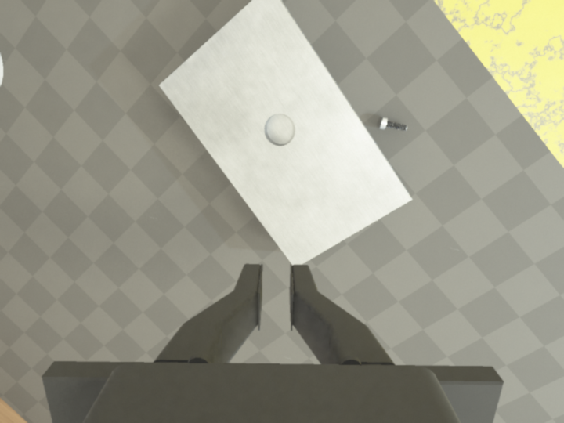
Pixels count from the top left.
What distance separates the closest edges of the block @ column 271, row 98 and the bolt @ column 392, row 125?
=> 0.4 inches.
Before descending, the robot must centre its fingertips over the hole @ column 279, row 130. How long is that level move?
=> 2.1 inches.
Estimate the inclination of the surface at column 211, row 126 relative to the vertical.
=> 90 deg.
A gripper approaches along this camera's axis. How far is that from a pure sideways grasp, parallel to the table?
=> 70 deg.
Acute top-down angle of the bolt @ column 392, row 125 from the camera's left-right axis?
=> 11 deg.
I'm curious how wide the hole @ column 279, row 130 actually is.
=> 1.1 inches.
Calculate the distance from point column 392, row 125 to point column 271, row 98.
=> 4.4 inches.
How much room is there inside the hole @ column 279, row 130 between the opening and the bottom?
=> 0.5 inches.
